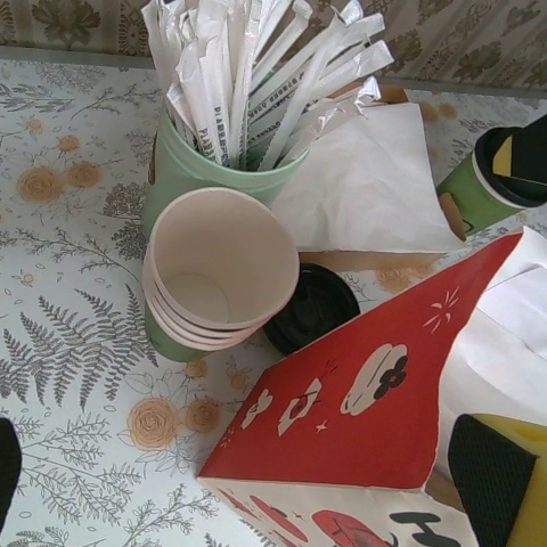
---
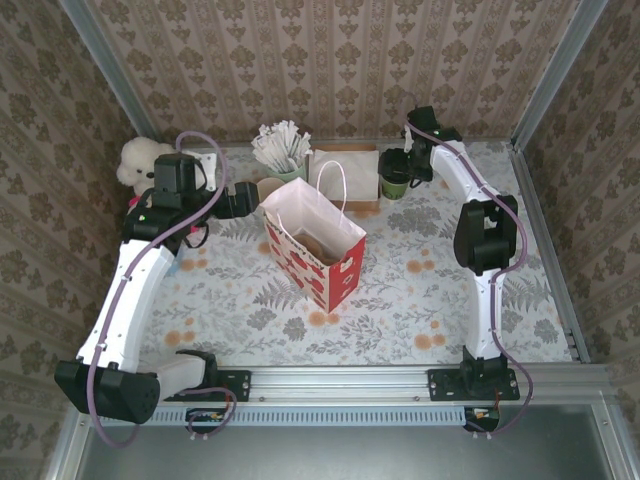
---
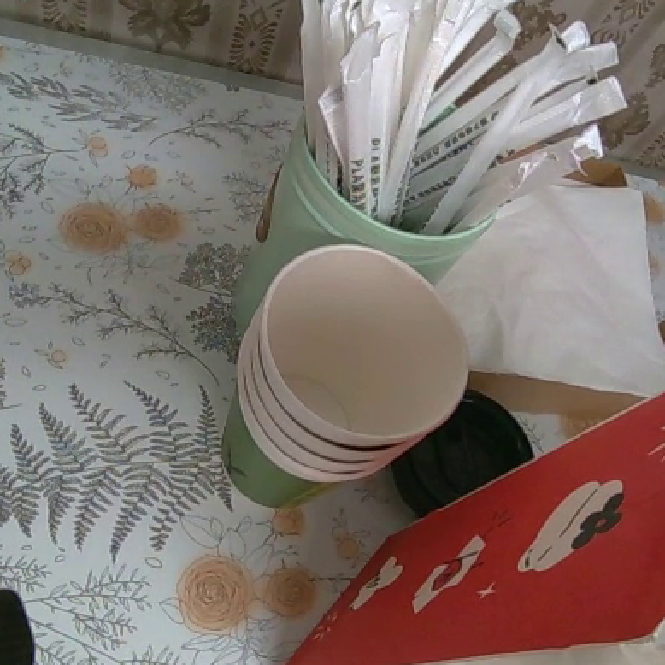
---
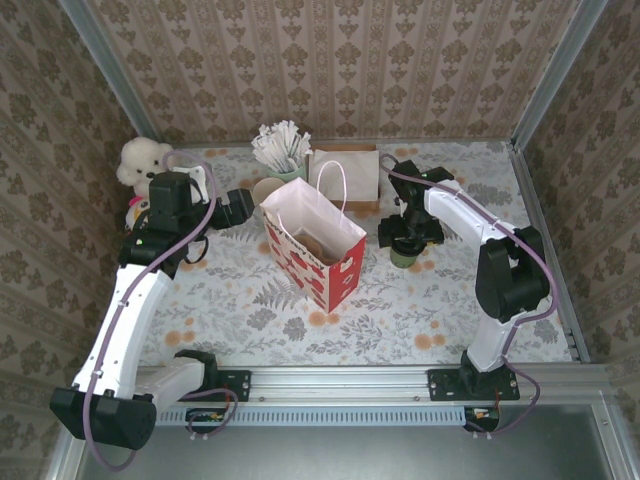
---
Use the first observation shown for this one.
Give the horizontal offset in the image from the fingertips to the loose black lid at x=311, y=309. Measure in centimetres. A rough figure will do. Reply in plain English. Maybe 8 centimeters right.
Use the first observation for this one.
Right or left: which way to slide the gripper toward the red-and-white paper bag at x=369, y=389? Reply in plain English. Looks like right.
